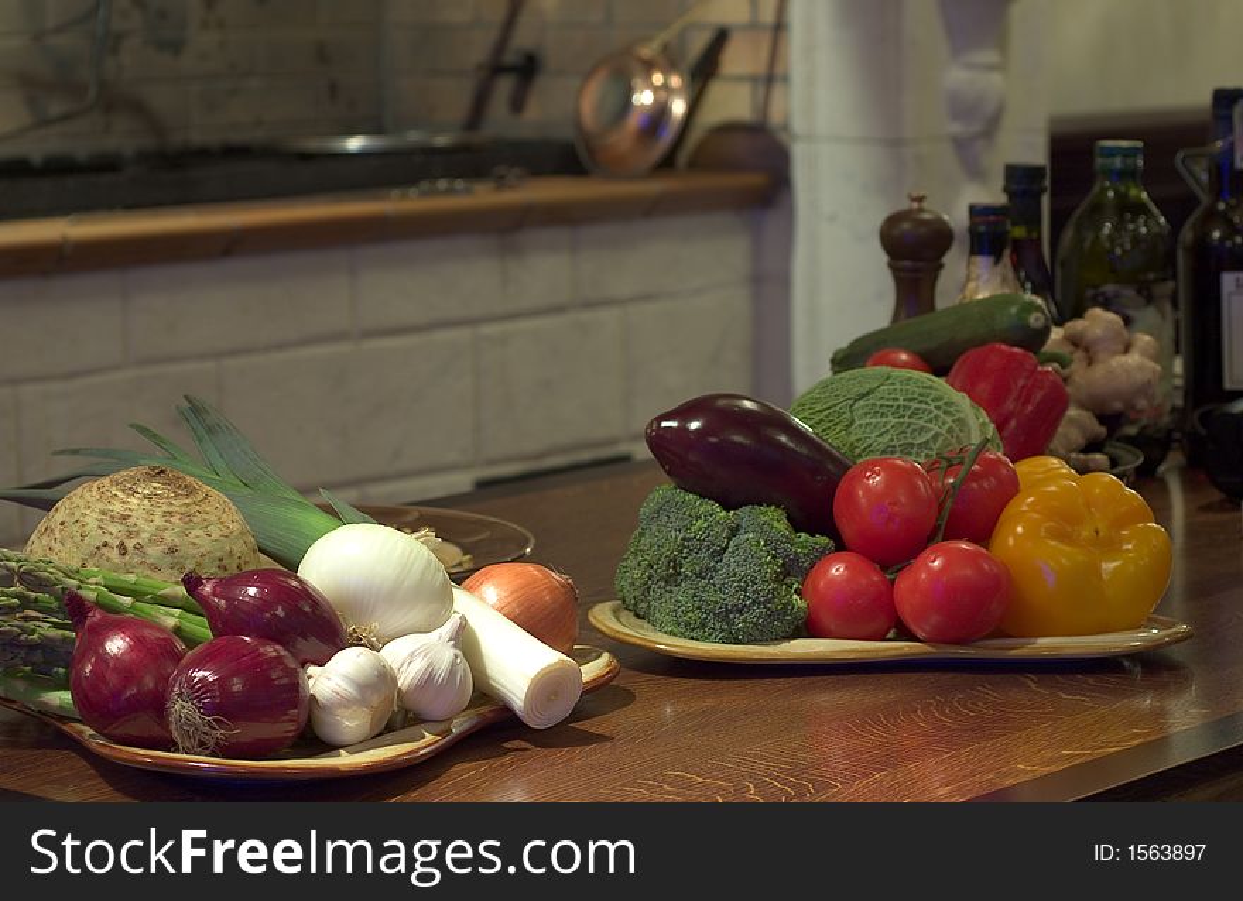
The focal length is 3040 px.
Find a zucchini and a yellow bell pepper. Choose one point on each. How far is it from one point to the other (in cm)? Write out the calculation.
Zucchini: pixel (955, 331), depth: about 229.6 cm
Yellow bell pepper: pixel (1078, 552), depth: about 193.6 cm
Difference across the image: about 16.0 cm
Depth difference = 229.6 - 193.6 = 36.0 cm
Distance = sqrt(difference across the image^2 + depth difference^2) = sqrt(16.0^2 + 36.0^2) = 39.4 cm
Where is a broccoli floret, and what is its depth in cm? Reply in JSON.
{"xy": [716, 569], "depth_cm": 192.8}
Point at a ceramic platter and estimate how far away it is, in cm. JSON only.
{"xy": [889, 647], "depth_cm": 192.0}
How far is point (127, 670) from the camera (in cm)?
170.0
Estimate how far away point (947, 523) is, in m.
1.97
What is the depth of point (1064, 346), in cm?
242.5
